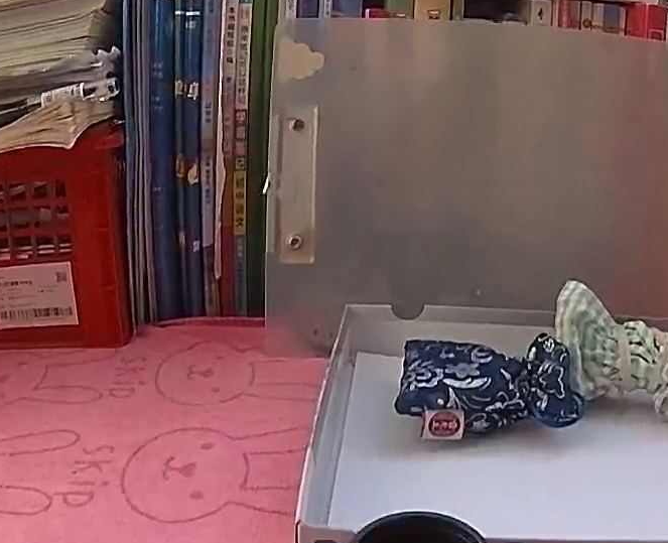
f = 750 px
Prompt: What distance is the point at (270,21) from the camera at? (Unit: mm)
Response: 486 millimetres.

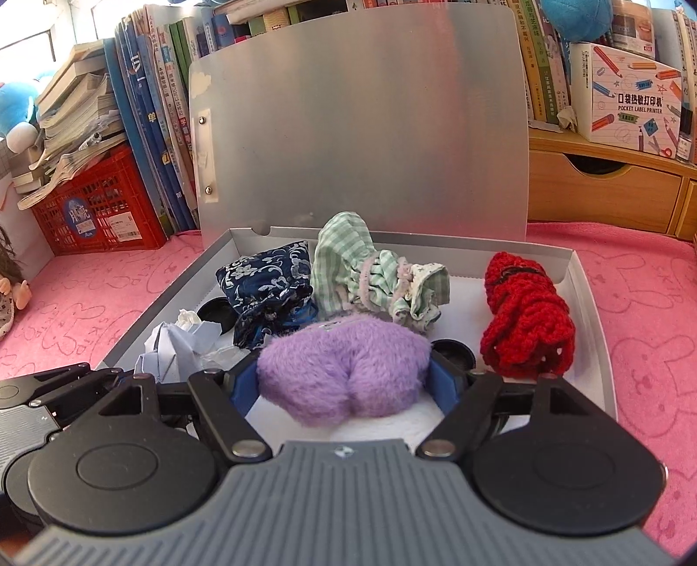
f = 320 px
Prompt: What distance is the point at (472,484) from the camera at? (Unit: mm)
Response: 46 millimetres.

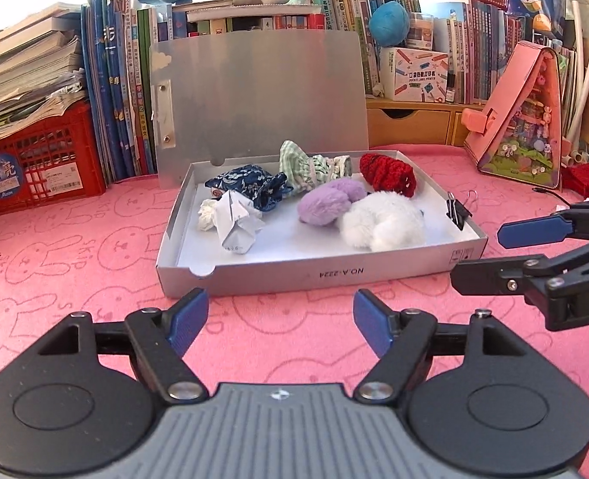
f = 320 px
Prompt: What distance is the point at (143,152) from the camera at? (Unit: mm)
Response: 442 millimetres.

